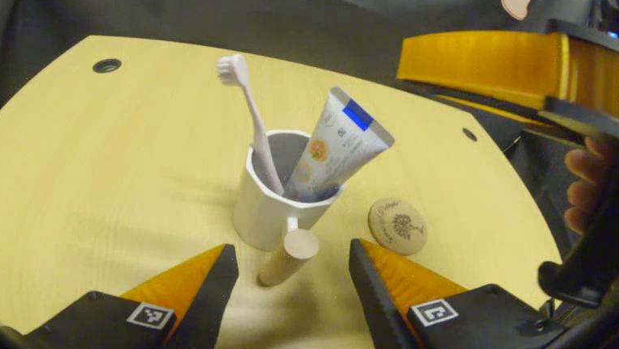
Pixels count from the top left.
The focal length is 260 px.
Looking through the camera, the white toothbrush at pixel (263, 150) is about 16.8 cm away.
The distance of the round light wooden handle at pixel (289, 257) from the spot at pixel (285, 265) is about 1.6 cm.
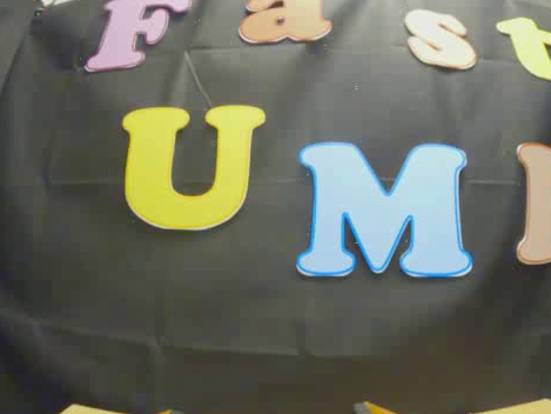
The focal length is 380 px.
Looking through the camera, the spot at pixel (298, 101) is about 75.4 cm away.
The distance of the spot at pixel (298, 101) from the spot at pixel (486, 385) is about 79.5 cm.
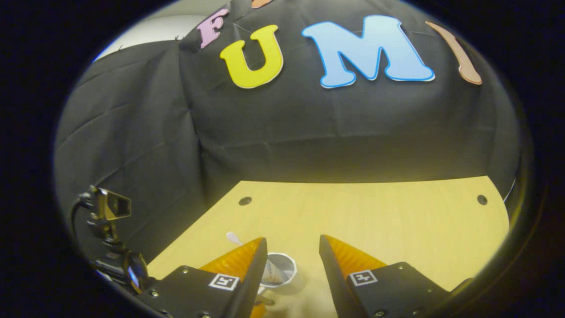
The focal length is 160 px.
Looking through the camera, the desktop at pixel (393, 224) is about 28.4 cm away.
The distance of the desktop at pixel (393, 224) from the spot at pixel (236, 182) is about 81.2 cm.
